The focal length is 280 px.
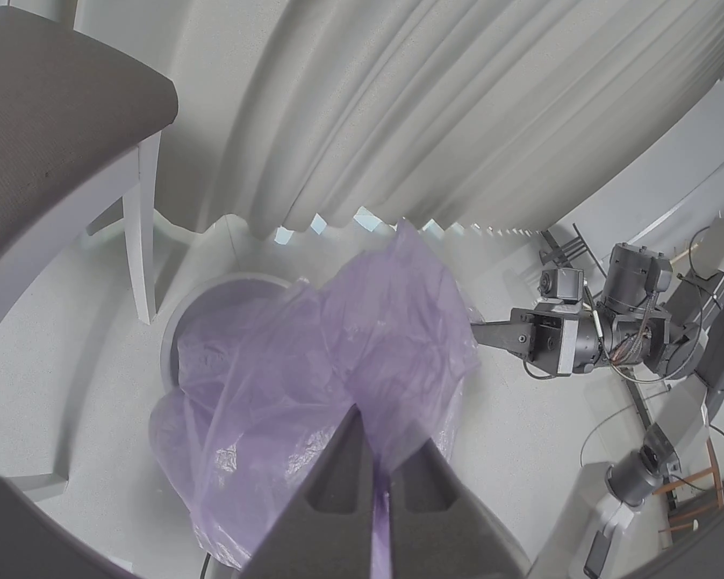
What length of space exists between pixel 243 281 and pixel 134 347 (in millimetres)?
284

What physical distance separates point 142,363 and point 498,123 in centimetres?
101.1

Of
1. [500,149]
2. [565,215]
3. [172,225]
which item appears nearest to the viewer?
[172,225]

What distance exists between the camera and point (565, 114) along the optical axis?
0.68m

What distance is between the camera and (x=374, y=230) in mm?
1018

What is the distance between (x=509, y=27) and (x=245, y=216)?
71.3cm

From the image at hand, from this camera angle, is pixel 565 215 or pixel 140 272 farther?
pixel 565 215

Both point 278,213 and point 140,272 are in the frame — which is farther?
point 278,213

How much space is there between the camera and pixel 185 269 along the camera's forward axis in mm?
562

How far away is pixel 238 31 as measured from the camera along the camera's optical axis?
0.26 m

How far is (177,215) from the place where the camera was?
1.708ft

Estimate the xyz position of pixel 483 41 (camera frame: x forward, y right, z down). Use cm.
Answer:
(38.1, 23.4, -47.4)

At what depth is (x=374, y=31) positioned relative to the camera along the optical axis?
312 mm

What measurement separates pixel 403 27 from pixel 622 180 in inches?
95.15

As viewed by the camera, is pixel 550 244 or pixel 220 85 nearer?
pixel 220 85

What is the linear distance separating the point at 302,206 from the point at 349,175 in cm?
14.1

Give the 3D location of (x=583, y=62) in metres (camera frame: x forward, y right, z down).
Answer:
(0.469, 0.610, -0.606)

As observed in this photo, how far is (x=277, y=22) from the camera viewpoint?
0.28 metres

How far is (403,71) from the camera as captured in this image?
411 millimetres

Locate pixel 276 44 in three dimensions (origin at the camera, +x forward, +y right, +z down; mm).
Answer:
(313, -135, -364)

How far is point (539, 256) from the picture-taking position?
200.3 cm

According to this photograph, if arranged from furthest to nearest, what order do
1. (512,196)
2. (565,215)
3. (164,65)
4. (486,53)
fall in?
(565,215) > (512,196) > (486,53) > (164,65)

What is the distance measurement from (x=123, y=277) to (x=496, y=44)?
0.90m
